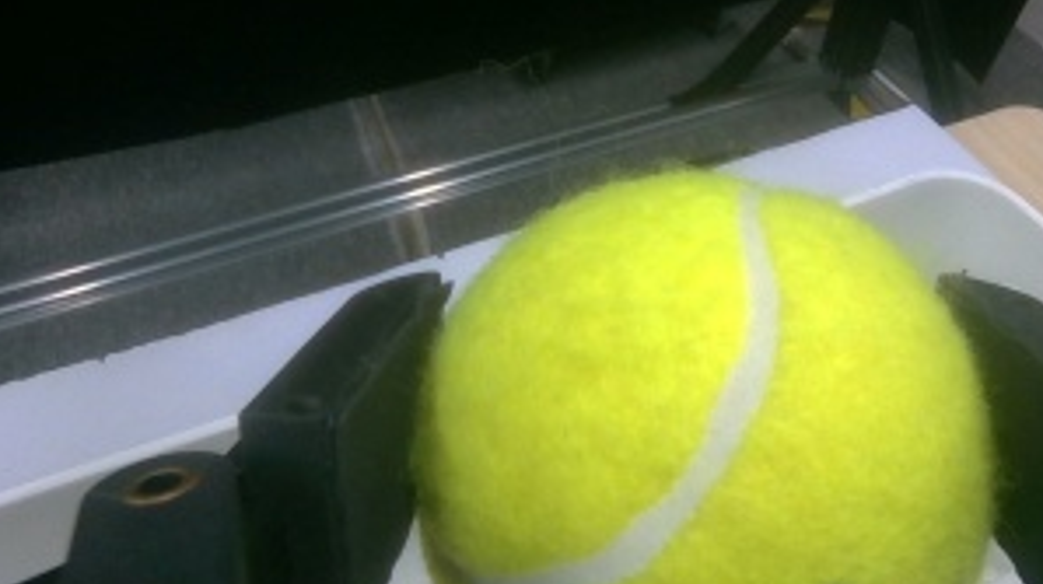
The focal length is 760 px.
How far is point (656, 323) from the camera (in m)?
0.071
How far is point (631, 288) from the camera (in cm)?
7.3
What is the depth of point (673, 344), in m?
0.070
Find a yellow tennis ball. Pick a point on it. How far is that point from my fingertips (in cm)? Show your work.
Where the fingertips would meet: pixel (678, 313), depth ≈ 11.2 cm
Yellow tennis ball: pixel (701, 428), depth ≈ 6.9 cm
Forward = object depth − fingertip depth = 6.9 − 11.2 = -4.3 cm
Right of the fingertips ≈ -0.1 cm
Down from the fingertips ≈ 0.8 cm
Distance = √(forward² + right² + down²) = √((-4.3)² + (-0.1)² + 0.8²) = 4.4 cm
